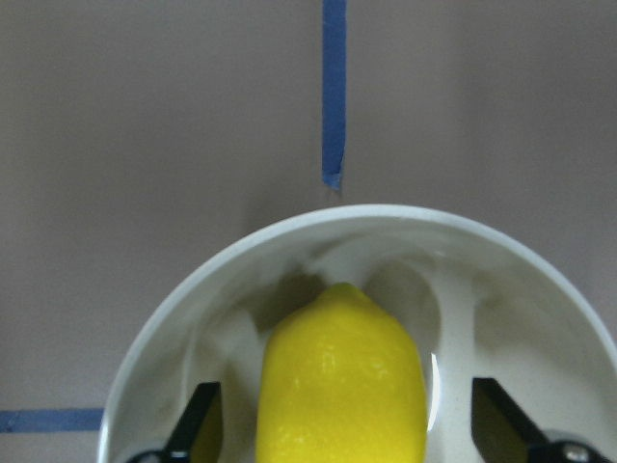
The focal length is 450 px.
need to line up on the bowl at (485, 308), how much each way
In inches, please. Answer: Right: 2.1 inches / up: 1.1 inches.
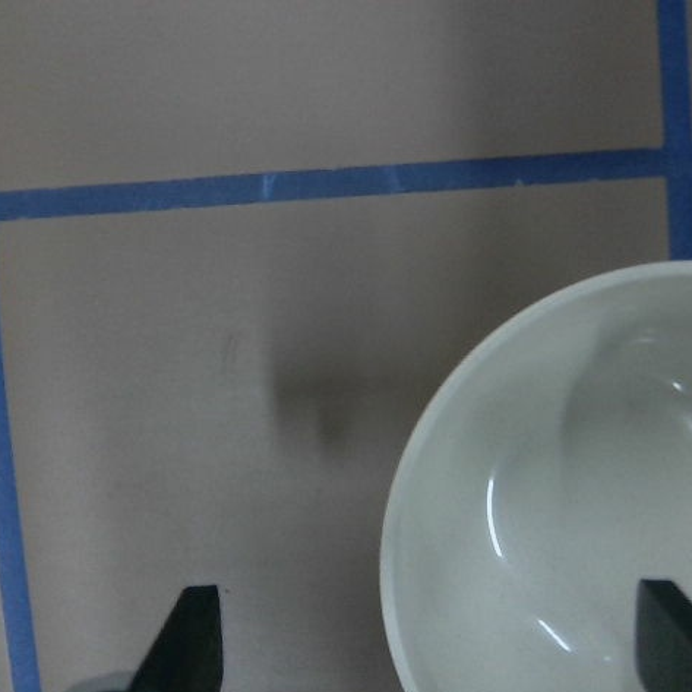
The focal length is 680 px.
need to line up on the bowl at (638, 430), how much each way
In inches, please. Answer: Right: 3.1 inches / up: 0.9 inches.
